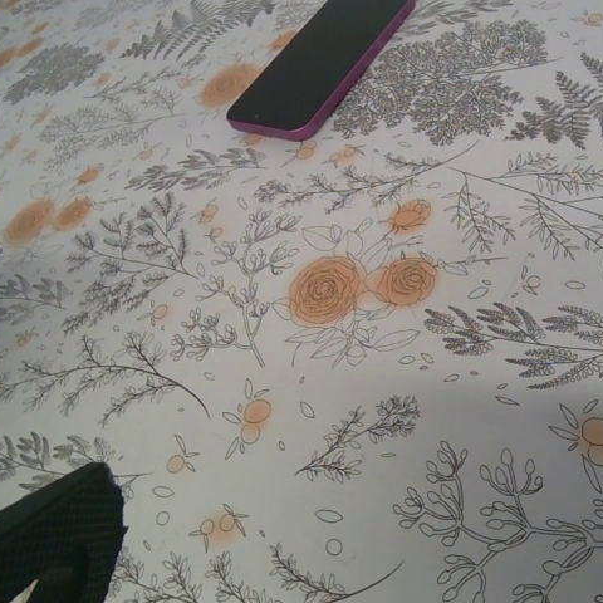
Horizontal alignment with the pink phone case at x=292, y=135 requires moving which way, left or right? Left
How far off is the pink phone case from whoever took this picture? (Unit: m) 0.325 m
